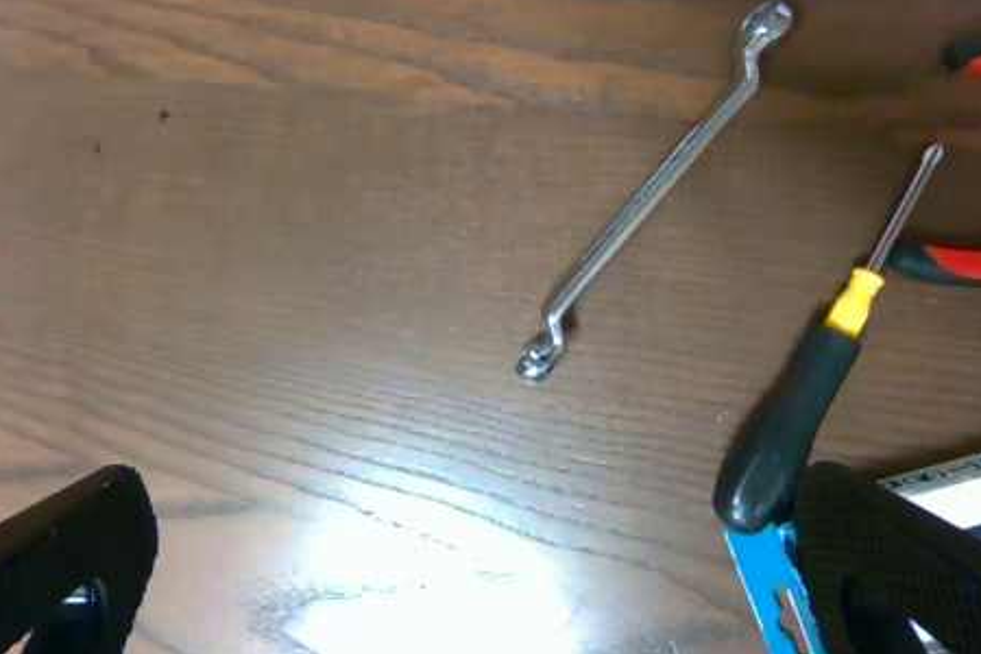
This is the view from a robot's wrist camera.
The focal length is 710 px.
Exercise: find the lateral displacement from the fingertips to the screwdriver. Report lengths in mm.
right by 119 millimetres
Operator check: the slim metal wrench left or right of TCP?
right
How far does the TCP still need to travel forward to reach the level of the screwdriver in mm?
around 128 millimetres
